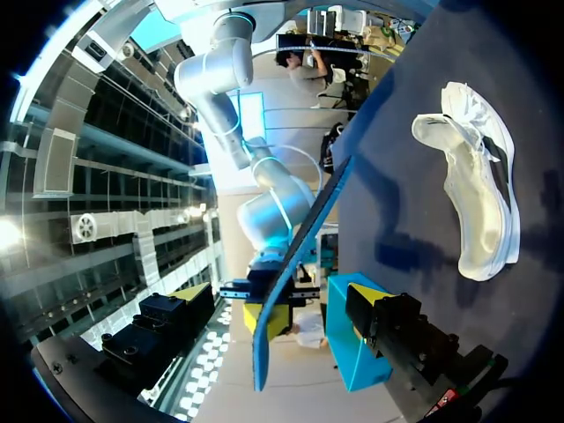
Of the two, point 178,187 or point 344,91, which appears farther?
point 178,187

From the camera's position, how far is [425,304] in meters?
0.296

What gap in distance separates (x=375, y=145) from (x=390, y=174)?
12.5 centimetres

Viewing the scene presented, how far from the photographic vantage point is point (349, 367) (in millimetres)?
466

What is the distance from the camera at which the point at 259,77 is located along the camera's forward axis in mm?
2013

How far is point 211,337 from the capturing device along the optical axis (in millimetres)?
4951

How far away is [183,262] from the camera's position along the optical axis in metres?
5.398

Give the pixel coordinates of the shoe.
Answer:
(476, 203)

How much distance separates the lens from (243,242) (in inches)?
99.55

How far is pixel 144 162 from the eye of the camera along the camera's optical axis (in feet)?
13.430

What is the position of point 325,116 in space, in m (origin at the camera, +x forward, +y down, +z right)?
(1.996, -1.207, 0.550)

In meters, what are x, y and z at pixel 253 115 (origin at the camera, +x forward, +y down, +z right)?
(1.575, -0.958, -0.257)

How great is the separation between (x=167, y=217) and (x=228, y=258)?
11.599ft

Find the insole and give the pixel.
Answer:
(292, 253)

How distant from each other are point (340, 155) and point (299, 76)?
55.30 inches

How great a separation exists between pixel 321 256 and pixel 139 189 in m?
4.882

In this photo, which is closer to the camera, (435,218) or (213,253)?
(435,218)

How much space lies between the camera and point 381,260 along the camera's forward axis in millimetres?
535

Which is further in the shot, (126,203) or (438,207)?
(126,203)
